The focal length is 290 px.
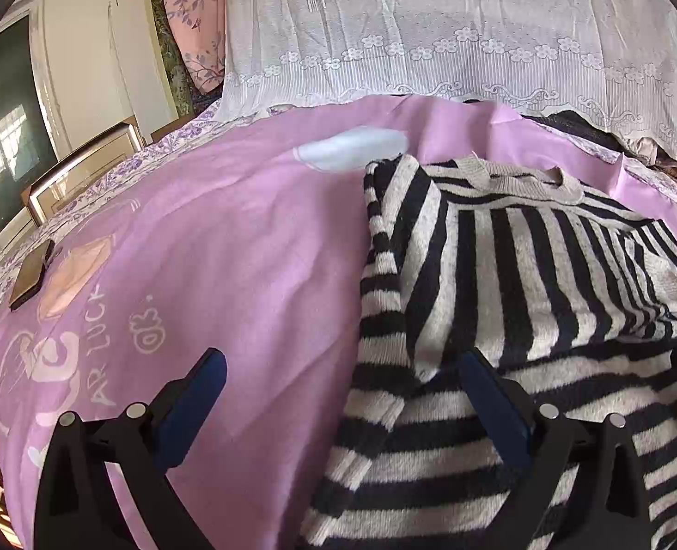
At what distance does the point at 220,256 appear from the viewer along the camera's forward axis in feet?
0.73

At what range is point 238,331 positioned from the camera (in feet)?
0.55

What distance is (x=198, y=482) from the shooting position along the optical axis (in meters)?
0.10

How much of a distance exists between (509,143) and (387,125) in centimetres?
19.8

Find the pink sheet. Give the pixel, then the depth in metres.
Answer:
(216,265), 0.216 metres

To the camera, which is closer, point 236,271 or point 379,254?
point 379,254

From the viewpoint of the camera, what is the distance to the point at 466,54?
0.42 m

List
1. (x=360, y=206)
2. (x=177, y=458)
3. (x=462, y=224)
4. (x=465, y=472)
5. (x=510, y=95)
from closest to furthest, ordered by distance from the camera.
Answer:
(x=177, y=458) → (x=465, y=472) → (x=462, y=224) → (x=360, y=206) → (x=510, y=95)

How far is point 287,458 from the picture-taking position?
0.366 feet

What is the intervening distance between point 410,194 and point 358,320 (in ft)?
0.30

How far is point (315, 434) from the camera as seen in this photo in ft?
0.39

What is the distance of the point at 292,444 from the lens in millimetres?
117

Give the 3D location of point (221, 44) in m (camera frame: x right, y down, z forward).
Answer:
(-0.485, -0.942, 0.807)

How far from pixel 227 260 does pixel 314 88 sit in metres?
0.58

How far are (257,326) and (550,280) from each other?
181 millimetres

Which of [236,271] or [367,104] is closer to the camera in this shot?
[236,271]

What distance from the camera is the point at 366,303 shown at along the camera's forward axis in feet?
0.51

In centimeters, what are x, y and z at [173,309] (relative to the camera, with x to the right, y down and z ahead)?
(-12.3, 2.6, 18.6)
